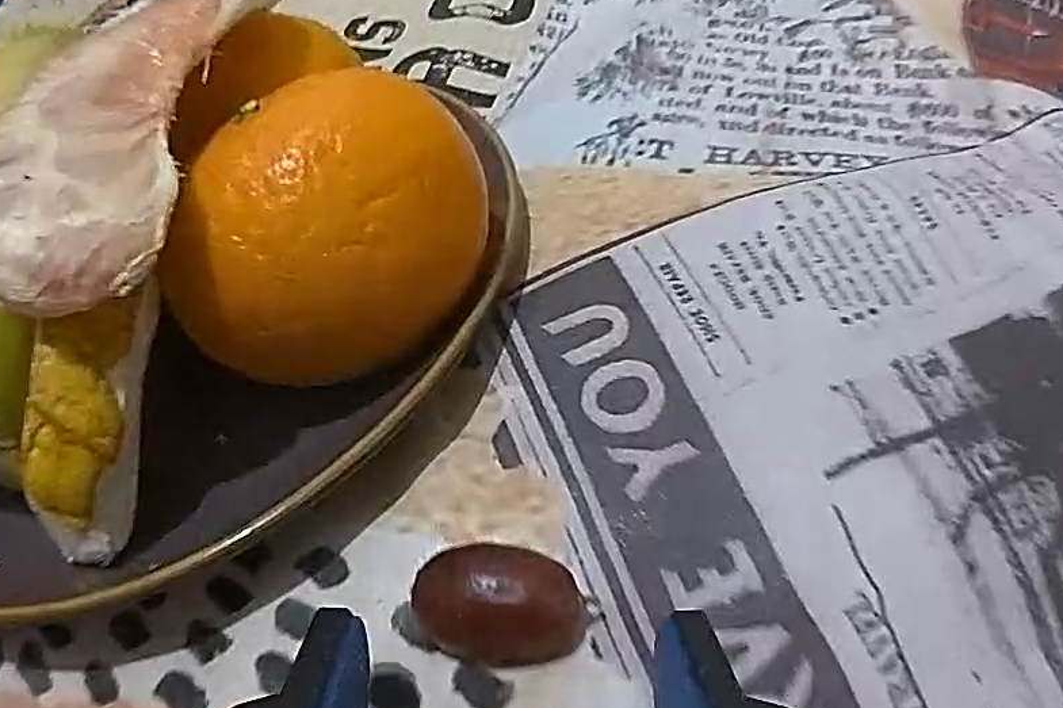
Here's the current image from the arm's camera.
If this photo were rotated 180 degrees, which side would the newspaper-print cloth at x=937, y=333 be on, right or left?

left

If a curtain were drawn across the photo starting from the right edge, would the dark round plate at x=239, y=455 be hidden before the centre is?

no

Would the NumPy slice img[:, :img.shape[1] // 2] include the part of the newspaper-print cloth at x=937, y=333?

no

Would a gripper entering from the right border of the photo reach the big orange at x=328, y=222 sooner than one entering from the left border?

no

